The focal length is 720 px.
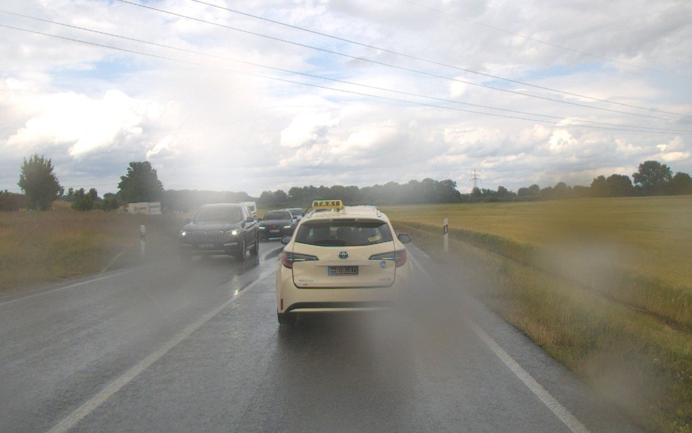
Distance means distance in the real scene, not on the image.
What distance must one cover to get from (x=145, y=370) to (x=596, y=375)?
415cm

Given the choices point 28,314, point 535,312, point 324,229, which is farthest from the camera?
point 28,314

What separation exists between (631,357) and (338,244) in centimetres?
346

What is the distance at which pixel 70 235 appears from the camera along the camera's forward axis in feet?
95.8

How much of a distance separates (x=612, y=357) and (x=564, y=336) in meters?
1.40

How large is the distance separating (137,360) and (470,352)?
3399mm

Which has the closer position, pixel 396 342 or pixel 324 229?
pixel 396 342

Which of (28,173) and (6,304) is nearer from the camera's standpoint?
(6,304)

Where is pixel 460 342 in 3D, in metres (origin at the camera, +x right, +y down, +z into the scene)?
(1.28, 1.35, 8.08)

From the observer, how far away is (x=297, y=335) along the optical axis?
8.67m

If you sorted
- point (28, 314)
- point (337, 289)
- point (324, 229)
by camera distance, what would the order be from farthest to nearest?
point (28, 314), point (324, 229), point (337, 289)

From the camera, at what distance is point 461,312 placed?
10.5 metres

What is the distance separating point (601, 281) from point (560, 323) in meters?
9.60

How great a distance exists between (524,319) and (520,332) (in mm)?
694

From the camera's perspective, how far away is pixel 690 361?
254 inches

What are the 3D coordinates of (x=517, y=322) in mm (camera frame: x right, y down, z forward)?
(2229, 1311, 9357)

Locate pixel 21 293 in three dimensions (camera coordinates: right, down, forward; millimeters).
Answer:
(-6071, 1368, 13685)

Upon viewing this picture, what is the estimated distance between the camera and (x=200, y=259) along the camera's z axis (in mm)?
22302

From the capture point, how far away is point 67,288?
14179 mm

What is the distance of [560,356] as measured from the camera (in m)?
7.22

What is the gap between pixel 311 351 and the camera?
8.18 metres

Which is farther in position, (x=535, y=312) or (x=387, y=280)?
(x=535, y=312)

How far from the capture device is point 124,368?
7.08 metres
